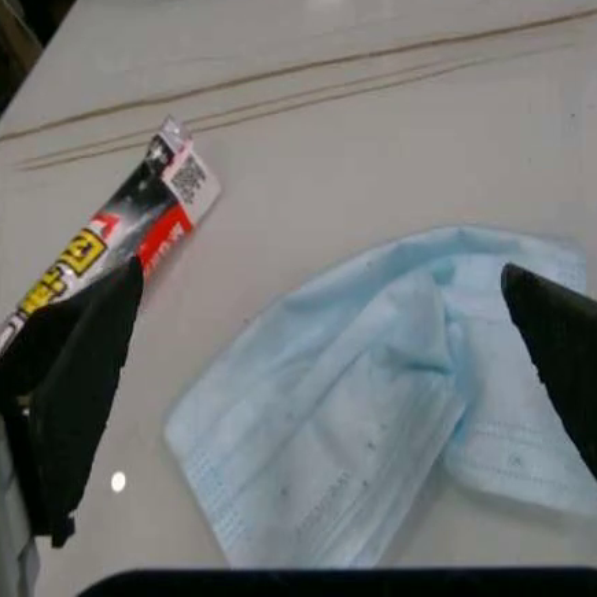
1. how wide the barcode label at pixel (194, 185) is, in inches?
About 0.8 inches.
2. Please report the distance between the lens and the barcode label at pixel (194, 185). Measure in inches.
Estimated at 9.0 inches.
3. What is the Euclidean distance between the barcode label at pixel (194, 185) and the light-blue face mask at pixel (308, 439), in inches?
4.6 inches or so.
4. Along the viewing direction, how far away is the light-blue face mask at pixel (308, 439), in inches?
6.4 inches from the camera.
